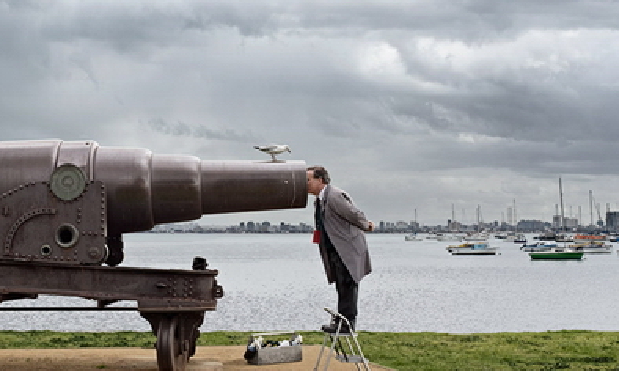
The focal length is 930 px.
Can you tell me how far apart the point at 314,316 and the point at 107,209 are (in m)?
28.9

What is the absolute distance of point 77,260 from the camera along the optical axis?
10458 millimetres

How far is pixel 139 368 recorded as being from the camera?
11.6m

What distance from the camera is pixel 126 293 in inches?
415

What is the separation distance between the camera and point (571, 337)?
1676cm

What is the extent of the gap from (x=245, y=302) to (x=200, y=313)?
120 ft

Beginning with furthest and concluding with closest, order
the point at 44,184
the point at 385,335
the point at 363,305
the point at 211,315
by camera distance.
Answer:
the point at 363,305 → the point at 211,315 → the point at 385,335 → the point at 44,184

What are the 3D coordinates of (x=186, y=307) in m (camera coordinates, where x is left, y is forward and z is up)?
(1.39, 10.54, -1.37)

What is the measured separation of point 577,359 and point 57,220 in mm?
7081

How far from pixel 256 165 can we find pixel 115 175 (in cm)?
164

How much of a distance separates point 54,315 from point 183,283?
2889cm

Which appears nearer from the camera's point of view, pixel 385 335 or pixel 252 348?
pixel 252 348

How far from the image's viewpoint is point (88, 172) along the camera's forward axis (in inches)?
419

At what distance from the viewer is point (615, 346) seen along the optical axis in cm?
1455

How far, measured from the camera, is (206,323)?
34310 mm

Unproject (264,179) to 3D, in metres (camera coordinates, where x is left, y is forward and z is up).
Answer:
(0.53, 11.02, 0.06)

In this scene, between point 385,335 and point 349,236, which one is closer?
point 349,236

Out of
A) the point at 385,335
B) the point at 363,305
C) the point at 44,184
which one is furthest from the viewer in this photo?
the point at 363,305

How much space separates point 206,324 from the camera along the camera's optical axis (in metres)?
32.9

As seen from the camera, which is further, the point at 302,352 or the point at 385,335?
the point at 385,335

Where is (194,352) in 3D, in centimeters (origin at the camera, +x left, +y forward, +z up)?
(150, 1216, -218)

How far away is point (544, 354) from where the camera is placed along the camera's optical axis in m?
13.3

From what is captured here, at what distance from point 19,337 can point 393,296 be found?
1558 inches
